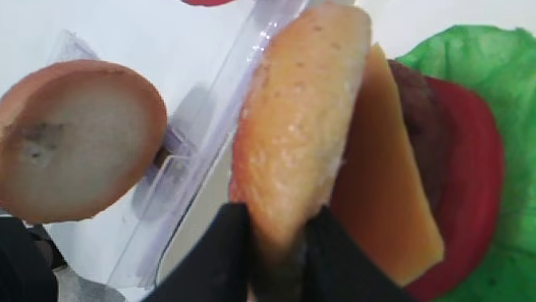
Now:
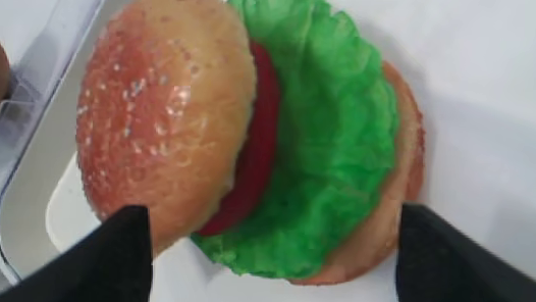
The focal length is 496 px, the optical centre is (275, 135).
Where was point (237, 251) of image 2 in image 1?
out of view
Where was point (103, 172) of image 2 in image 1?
moved
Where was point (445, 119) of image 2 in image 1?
out of view
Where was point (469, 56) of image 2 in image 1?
out of view
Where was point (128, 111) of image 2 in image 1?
moved
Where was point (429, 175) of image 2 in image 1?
out of view
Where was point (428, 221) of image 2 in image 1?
on the gripper
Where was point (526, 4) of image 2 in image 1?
out of view
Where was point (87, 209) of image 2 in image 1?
hidden
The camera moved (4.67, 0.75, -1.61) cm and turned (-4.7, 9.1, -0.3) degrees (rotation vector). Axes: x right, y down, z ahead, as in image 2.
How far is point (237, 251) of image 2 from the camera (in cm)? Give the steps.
Same point in image 1: out of view, so can't triangulate
Depth by eye ≈ 20.4 cm
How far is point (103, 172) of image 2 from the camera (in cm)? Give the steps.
Same point in image 1: it moved, so can't triangulate
Depth by eye ≈ 15.6 cm
